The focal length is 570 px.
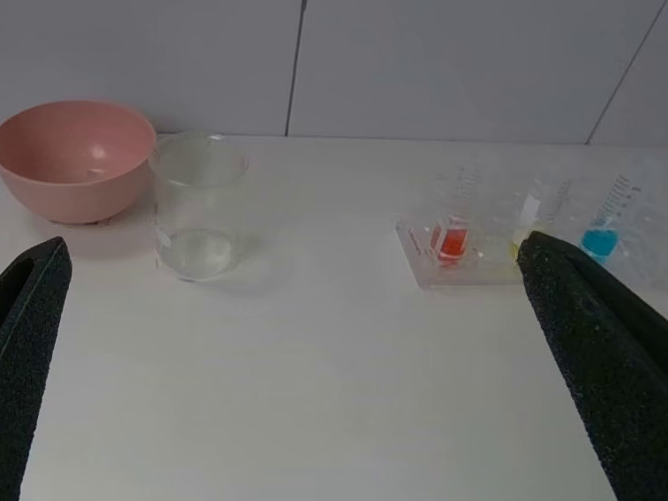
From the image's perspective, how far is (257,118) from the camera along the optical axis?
2.234ft

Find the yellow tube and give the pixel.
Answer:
(529, 210)

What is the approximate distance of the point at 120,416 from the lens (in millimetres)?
382

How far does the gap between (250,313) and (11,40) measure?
38.6 cm

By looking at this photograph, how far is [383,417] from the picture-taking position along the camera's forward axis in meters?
0.422

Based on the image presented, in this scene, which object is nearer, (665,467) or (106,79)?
(665,467)

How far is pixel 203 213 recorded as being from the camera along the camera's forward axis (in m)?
0.449

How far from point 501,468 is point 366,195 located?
11.95 inches

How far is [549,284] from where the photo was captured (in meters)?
0.114

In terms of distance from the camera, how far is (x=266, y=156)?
63.6 centimetres

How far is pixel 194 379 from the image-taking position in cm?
41.5

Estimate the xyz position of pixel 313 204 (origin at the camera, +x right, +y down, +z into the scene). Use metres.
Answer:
(-0.023, -0.046, 0.587)

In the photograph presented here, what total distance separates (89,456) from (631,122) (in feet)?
2.454

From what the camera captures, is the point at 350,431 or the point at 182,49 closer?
the point at 350,431

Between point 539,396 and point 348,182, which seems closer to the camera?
point 539,396

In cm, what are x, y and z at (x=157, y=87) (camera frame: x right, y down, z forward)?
(-19.9, -18.4, 62.5)

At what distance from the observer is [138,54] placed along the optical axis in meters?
0.594

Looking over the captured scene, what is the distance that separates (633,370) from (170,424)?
35.1cm

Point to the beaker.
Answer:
[198,204]
